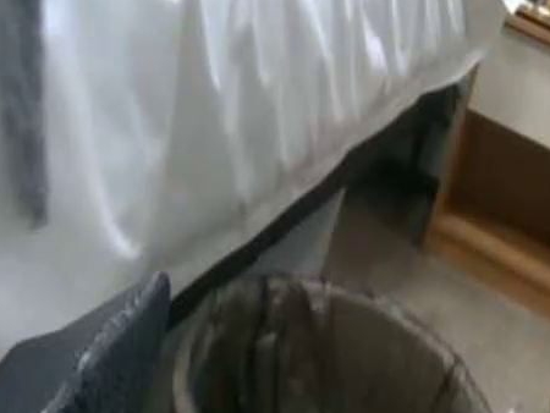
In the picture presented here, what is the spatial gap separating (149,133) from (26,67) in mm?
81

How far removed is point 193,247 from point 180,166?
0.09 metres

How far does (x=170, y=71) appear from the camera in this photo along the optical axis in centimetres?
33.3

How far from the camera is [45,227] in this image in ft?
0.89

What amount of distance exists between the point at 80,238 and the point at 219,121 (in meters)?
0.13

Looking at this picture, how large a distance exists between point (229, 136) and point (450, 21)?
2.079 feet

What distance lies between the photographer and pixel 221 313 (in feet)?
1.50

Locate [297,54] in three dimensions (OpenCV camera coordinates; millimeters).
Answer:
(20, -89, 485)

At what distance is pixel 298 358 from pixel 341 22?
0.764ft

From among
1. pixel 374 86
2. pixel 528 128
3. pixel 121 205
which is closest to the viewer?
pixel 121 205

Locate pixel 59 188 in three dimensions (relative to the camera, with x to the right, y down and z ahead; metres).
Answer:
(-0.093, -0.005, 0.274)

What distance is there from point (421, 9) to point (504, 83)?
1.496ft

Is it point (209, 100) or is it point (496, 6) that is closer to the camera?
point (209, 100)

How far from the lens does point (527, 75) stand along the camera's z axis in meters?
1.13

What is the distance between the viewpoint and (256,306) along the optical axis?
492 mm

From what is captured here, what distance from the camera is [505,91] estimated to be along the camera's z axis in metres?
1.16

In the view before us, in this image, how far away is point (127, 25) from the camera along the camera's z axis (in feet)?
0.98

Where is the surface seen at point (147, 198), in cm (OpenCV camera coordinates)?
(-6.8, -0.2, 33.4)

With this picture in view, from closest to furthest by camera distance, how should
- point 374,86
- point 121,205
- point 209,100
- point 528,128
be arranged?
point 121,205 < point 209,100 < point 374,86 < point 528,128

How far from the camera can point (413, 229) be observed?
55.19 inches

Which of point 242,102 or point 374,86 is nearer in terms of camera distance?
point 242,102

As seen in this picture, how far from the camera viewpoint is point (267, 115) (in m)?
0.46

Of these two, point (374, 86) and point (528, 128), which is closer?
point (374, 86)
